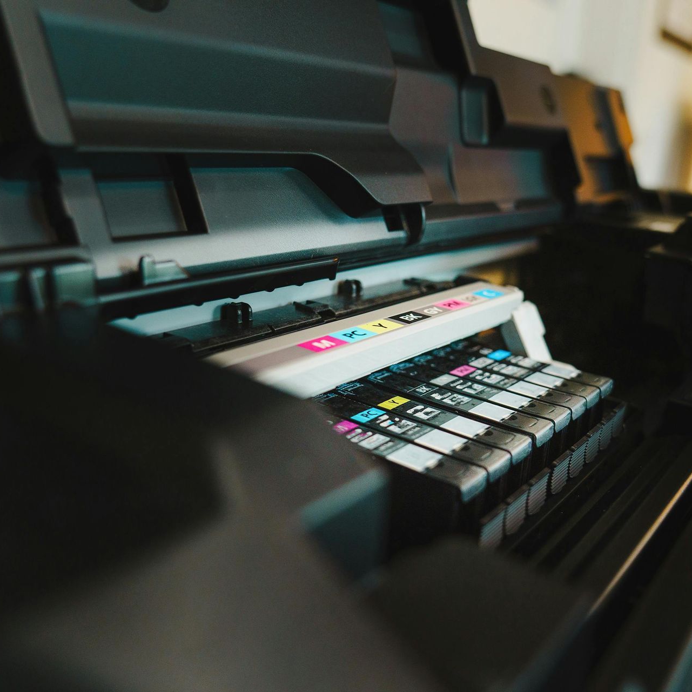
Operator: Is the color label strip at (397, 322) or is the photo cyan cartridge at (418, 435) the farther one from the camera?
Robot: the color label strip
Operator: Is the point at (62, 517) or is the point at (385, 344) the farther one from the camera?
Robot: the point at (385, 344)
Operator: Using depth, how far is the color label strip at (397, 322) from the photo cyan cartridge at (418, 435)?
Robot: 5.0 centimetres
